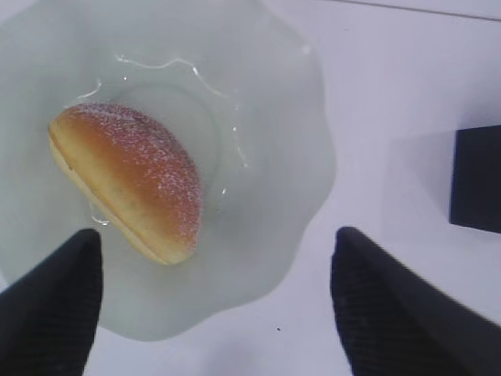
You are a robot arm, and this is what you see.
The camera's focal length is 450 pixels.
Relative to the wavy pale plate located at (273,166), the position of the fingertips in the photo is lower.
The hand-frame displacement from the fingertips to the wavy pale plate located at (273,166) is 4.0 cm right, 5.1 cm down and 17.6 cm forward.
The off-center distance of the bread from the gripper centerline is 4.6 cm left.
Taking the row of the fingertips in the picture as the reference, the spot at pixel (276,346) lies below it.
